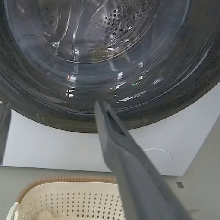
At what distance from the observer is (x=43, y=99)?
1.338ft

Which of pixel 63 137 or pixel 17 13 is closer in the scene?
pixel 17 13

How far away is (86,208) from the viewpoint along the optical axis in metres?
0.515

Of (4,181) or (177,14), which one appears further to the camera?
(4,181)

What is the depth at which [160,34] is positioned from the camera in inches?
16.19

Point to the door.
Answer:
[94,11]

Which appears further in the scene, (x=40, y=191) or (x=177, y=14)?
(x=40, y=191)

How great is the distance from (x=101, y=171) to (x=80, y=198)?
15.8 centimetres

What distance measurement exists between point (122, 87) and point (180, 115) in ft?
0.525

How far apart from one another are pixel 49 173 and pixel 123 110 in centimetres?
32.8

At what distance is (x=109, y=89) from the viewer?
0.432 m

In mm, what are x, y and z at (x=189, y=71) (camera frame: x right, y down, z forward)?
(131, -66, 394)

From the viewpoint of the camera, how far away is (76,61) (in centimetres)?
43.8

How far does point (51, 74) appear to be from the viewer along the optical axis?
0.422m

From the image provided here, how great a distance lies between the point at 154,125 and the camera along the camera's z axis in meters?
0.523

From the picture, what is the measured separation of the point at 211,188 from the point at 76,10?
2.034 ft

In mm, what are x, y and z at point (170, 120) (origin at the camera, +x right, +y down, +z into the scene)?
(131, 22, 519)

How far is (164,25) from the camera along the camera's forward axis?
15.84 inches
